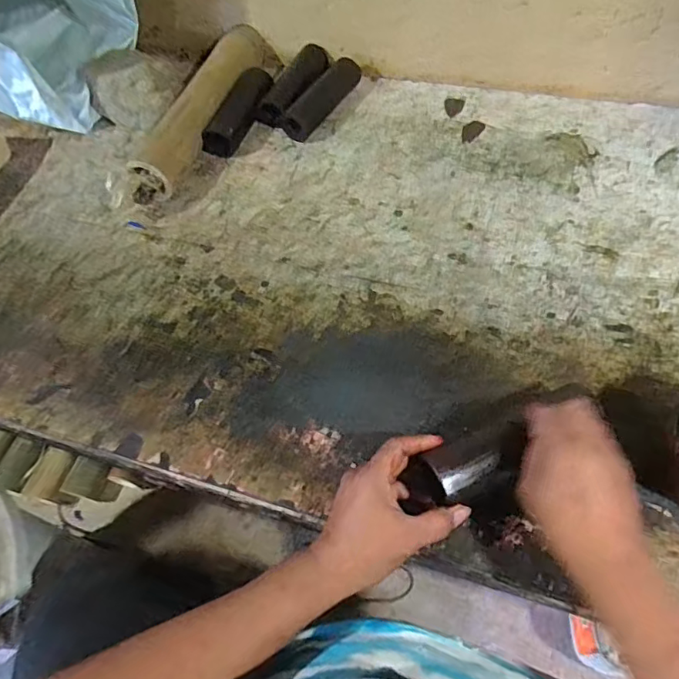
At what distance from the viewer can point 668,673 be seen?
0.326 meters

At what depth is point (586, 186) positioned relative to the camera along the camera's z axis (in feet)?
2.318

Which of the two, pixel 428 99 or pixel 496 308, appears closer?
pixel 496 308

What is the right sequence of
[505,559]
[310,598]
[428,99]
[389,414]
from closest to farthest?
1. [310,598]
2. [505,559]
3. [389,414]
4. [428,99]

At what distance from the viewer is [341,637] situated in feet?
1.435

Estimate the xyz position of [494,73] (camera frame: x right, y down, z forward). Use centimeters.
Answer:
(26.3, -45.3, 83.2)

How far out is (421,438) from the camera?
474 mm

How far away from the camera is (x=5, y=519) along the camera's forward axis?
0.684 m

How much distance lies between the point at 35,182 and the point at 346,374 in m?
0.623

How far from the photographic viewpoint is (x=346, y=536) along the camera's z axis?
0.439m

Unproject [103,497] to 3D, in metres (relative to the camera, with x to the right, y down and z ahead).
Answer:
(-0.483, 0.321, 1.143)

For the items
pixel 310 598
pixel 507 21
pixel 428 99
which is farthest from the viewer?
pixel 428 99

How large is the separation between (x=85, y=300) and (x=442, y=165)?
0.536m

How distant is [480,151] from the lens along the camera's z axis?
77.0cm

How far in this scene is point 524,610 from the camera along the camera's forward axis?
92.3cm

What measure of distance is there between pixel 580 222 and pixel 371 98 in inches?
16.81

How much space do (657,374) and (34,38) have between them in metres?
1.185

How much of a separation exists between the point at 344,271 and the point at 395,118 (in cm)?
33.7

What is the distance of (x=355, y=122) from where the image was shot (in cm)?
84.5

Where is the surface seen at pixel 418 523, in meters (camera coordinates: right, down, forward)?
(0.066, 0.150, 0.437)

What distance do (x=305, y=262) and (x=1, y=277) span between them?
0.414 m

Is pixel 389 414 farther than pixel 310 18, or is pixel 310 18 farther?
pixel 310 18

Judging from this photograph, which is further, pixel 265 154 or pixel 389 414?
pixel 265 154
